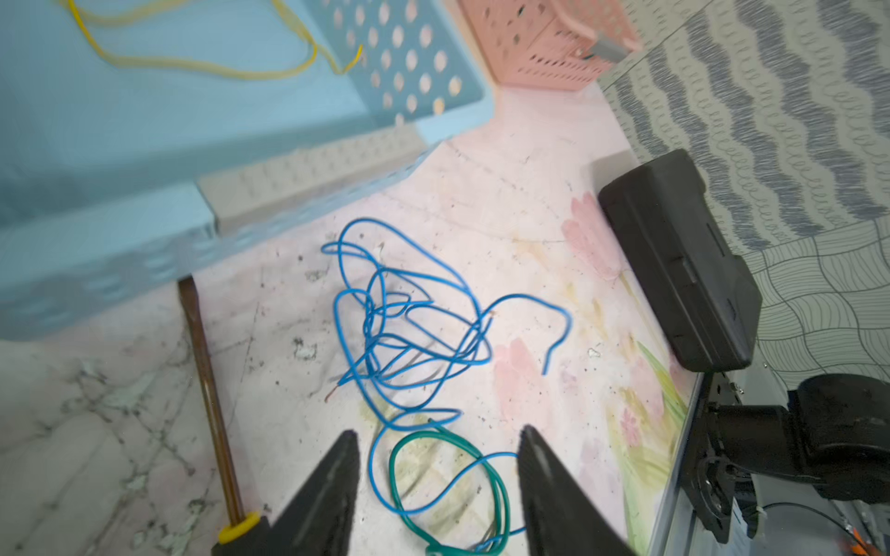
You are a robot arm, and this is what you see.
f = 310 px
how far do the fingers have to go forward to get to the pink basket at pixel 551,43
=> 0.293 m
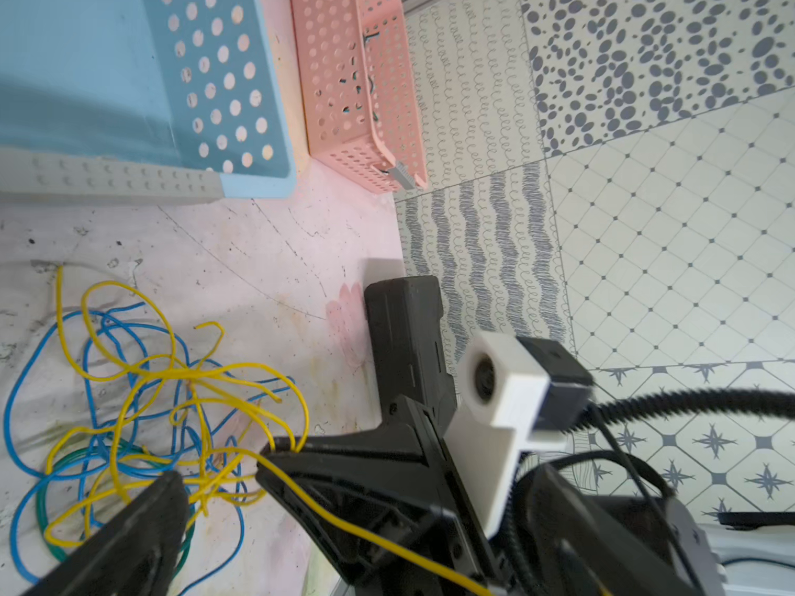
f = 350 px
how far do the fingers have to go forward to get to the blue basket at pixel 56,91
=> 0.138 m
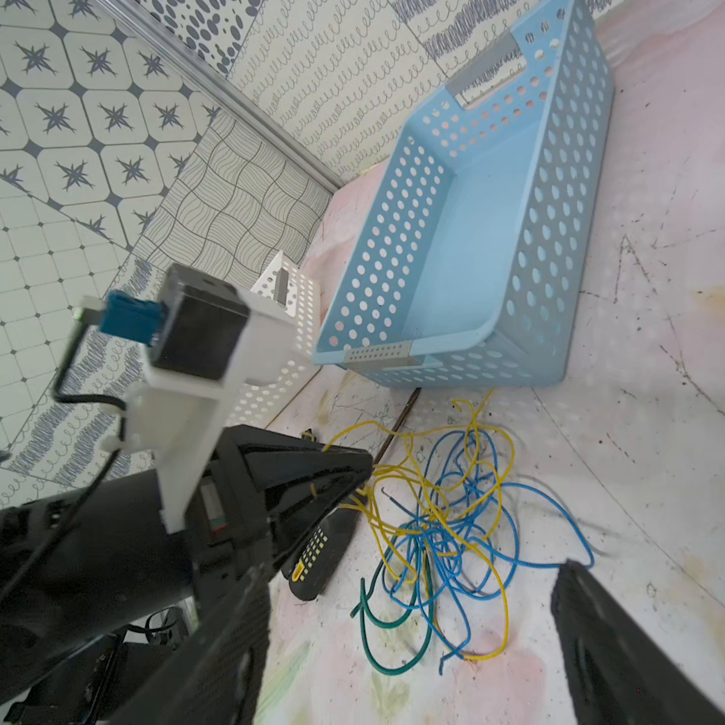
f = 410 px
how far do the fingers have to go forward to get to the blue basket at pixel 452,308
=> 0.292 m
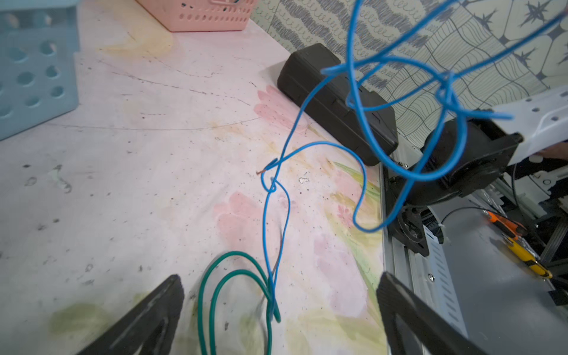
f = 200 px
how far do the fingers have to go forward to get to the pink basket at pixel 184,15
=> 0.284 m
